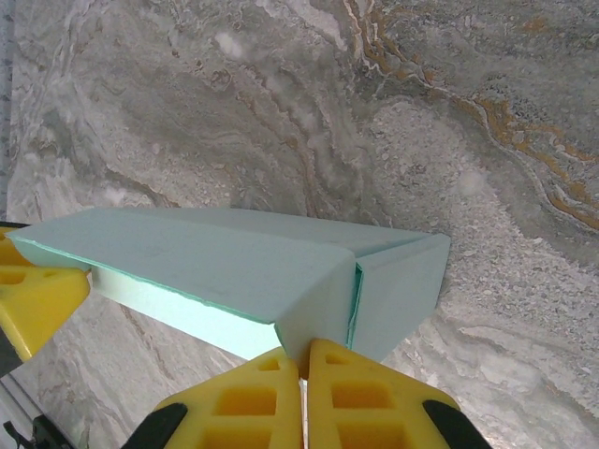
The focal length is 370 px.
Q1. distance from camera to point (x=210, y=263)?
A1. Approximately 0.115 m

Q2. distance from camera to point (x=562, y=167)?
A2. Approximately 0.159 m

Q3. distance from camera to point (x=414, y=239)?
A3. Approximately 0.161 m

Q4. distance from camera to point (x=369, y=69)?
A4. Approximately 0.209 m

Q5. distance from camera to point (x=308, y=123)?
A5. Approximately 0.234 m

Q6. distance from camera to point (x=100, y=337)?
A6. Approximately 0.393 m

